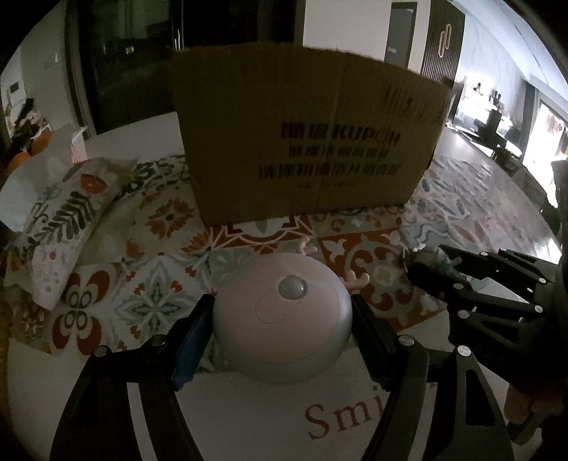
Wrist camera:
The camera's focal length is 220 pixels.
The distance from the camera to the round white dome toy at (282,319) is 3.5 inches.
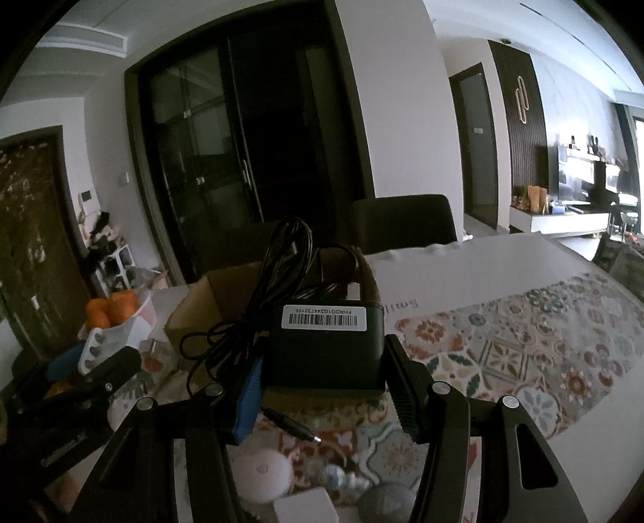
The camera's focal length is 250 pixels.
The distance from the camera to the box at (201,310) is 12.2 inches.
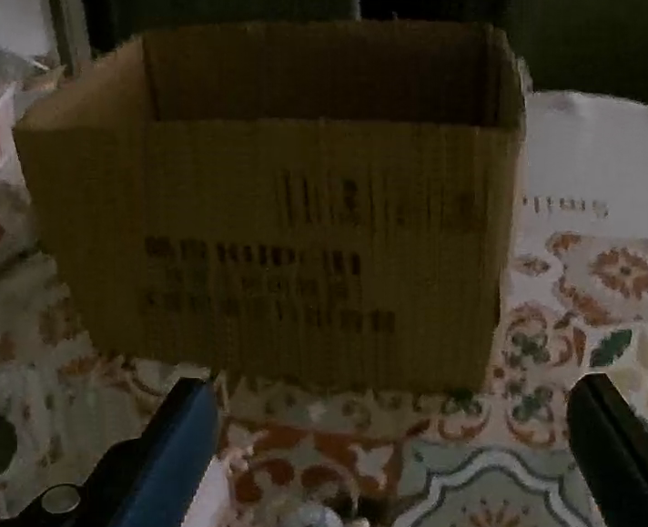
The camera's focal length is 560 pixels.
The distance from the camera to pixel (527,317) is 12.5 inches.
